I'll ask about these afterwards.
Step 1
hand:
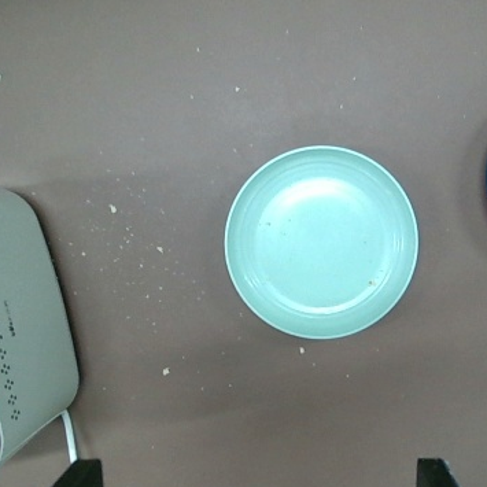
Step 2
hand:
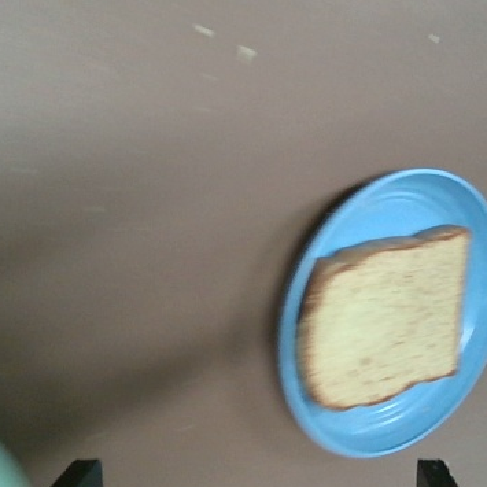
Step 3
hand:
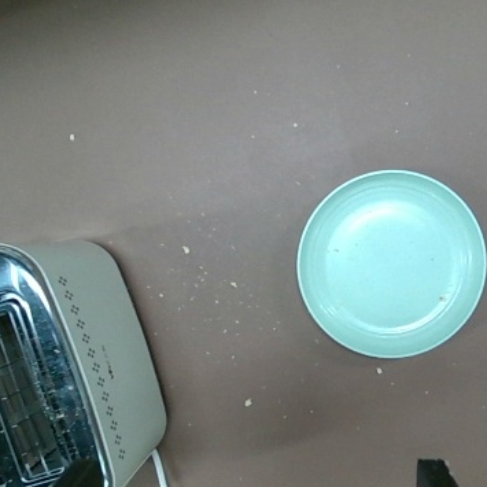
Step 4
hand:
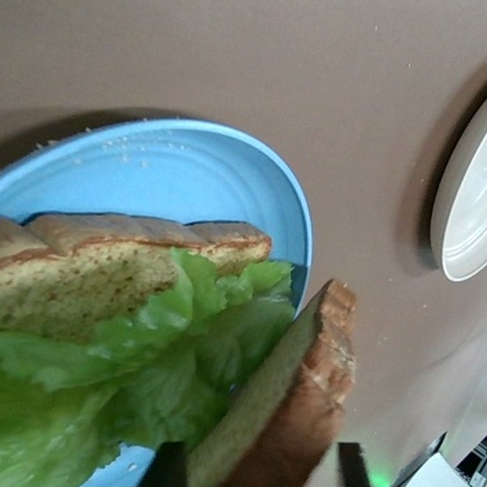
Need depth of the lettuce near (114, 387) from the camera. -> 19.3 cm
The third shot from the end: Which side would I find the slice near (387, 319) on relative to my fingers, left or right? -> Right
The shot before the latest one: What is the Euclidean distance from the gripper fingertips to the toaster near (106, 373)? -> 34.3 cm
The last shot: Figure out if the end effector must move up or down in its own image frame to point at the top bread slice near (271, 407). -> Up
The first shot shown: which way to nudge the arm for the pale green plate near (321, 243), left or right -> Right
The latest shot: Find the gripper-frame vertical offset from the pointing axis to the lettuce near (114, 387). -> 1.7 cm up
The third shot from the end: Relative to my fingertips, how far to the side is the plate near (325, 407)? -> 2.9 cm right
